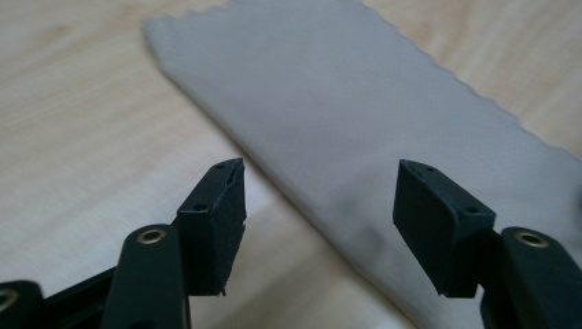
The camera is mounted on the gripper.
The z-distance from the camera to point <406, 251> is 11.9cm.
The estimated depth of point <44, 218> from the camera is 10.8cm.
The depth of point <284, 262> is 11.2cm.
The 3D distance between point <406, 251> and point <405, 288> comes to 1.4cm.
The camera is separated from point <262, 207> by 12.2cm.
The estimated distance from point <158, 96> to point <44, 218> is 6.7cm.
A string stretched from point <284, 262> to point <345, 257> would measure 2.4cm.
